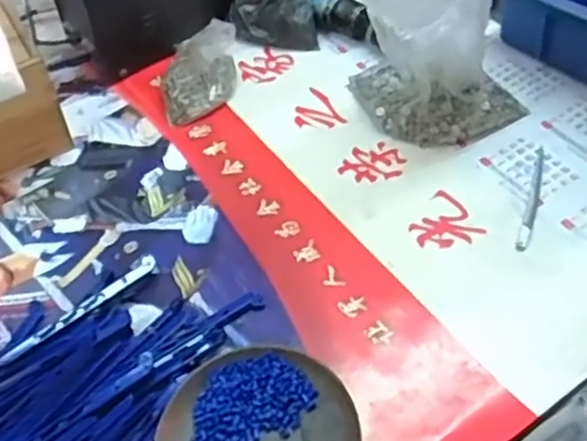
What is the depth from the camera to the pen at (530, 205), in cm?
53.5
